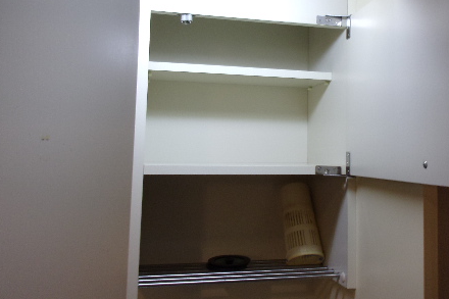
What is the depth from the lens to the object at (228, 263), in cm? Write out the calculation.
Edges: (206, 263), (250, 262)
Physical span across the view ≈ 9.0 cm
Span in the image = sqrt((250 - 206)^2 + (263 - 262)^2) = 44 px
Focal length ≈ 530 px
Depth = focal length * physical span / span in the image = 530 * 9.0 / 44 = 108.4 cm
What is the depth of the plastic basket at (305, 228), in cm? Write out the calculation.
Edges: (298, 182), (306, 265)
Physical span across the view ≈ 18.1 cm
Span in the image = sqrt((306 - 298)^2 + (265 - 182)^2) = 83 px
Depth = focal length * physical span / span in the image = 530 * 18.1 / 83 = 115.6 cm
